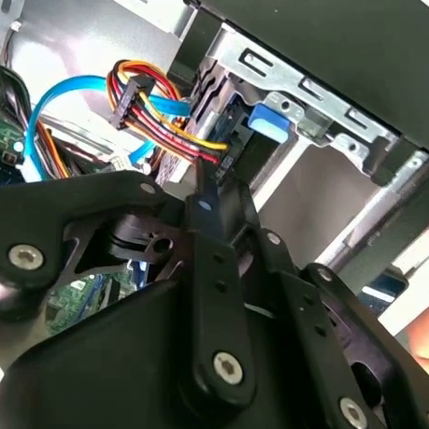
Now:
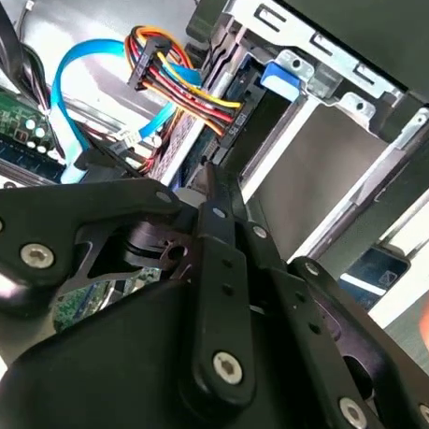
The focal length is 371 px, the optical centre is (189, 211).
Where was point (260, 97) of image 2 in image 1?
[247, 139]
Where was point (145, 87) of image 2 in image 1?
[127, 126]
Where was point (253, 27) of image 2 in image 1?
[238, 71]
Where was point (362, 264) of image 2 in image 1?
hidden
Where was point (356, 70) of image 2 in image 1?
[348, 114]
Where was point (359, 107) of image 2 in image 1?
[352, 148]
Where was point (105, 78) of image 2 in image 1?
[96, 100]
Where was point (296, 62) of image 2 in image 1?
[285, 103]
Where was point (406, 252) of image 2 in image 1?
[404, 271]
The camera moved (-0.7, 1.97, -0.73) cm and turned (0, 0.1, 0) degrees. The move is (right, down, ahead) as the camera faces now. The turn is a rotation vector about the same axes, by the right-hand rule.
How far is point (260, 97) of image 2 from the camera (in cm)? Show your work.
Match in image 1: (247, 139)
Lens distortion: small
With the camera's turn undone = (247, 139) rotated by (0, -0.1, 0) degrees = (246, 139)
Shift in y = 139 − 97 = 42 px
Pixels from centre = 139 − 211 = -72 px
Depth = (focal length × move down − pixels from centre × move ahead) ÷ shift = (371 × 1.97 − (-72) × (-0.73)) ÷ 42 = (730.87 − 52.56) ÷ 42 = 678.31 ÷ 42 = 16.2 cm
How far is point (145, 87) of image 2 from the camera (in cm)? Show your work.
Match in image 1: (127, 126)
Lens distortion: small
With the camera's turn undone = (127, 126) rotated by (0, -0.1, 0) degrees = (126, 126)
Shift in y = 126 − 87 = 39 px
Pixels from centre = 126 − 211 = -85 px
Depth = (focal length × move down − pixels from centre × move ahead) ÷ shift = (371 × 1.97 − (-85) × (-0.73)) ÷ 39 = (730.87 − 62.05) ÷ 39 = 668.82 ÷ 39 = 17.1 cm
